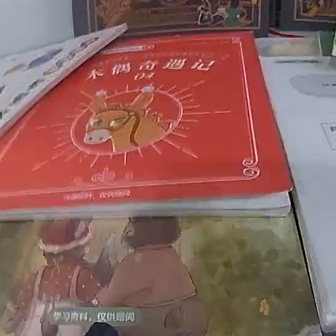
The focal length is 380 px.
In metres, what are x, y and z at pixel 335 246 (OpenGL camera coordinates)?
(0.062, -0.029, -0.129)

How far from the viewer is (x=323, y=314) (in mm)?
109

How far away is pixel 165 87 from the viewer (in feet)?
0.81

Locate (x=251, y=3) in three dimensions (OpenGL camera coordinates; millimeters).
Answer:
(78, 172, -357)

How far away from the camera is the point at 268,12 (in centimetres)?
36.2

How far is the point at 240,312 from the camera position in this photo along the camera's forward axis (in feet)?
0.38

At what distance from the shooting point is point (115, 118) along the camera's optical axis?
0.22 meters

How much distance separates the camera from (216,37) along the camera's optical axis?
32.3cm

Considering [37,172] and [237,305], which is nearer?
[237,305]

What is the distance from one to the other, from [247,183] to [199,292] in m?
0.05

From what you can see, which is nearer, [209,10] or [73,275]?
[73,275]

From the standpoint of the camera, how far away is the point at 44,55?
1.158ft

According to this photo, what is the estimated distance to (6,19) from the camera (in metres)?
0.41

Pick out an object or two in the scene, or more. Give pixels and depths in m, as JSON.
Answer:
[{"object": "red book", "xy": [128, 124], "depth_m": 0.212}]

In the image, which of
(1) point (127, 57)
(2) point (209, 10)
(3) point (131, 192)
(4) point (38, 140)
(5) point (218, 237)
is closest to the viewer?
(5) point (218, 237)

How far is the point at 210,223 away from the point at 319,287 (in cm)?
5.1

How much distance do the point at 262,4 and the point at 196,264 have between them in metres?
0.31

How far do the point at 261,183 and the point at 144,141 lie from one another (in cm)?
6.8
